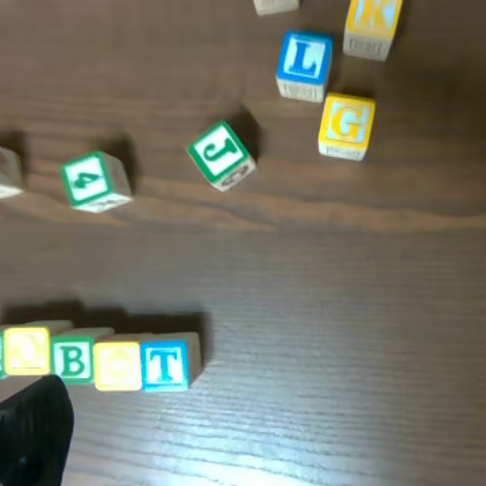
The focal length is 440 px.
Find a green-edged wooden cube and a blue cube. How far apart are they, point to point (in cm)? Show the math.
Green-edged wooden cube: at (220, 155), depth ≈ 27.1 cm
Blue cube: at (307, 47), depth ≈ 26.8 cm
Difference across the image ≈ 8.5 cm
Depth difference = 27.1 - 26.8 = 0.3 cm
Distance = √(difference across the image² + depth difference²) = √(8.5² + 0.3²) = 8.5 cm
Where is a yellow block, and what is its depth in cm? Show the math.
Pixel: (350, 110)
Opposite edges: (343, 146), (351, 96)
Apparent size = √((351 - 343)² + (146 - 96)²) = 51 px
Physical size ≈ 3.0 cm
Depth = focal length · physical size / apparent size = 440 · 3.0 / 51 = 25.9 cm
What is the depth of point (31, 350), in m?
0.277
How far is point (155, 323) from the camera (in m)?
0.302
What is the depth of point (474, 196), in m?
0.286
